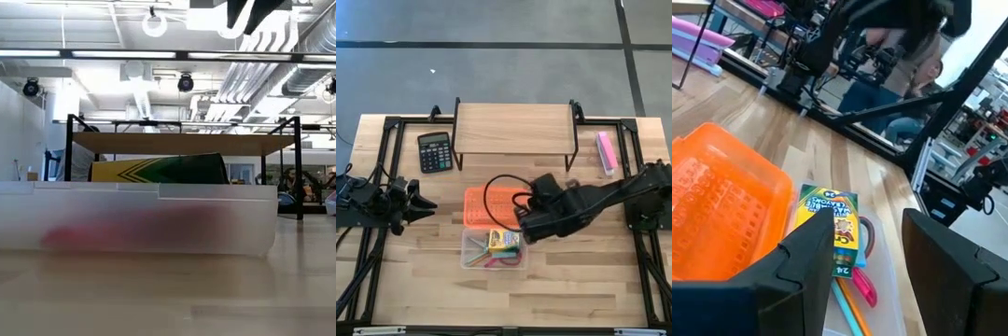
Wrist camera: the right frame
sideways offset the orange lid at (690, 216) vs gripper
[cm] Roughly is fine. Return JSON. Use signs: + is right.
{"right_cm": -17}
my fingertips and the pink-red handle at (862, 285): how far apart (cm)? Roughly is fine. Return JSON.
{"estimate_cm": 26}
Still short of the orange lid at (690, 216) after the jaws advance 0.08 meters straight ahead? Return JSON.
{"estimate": true}
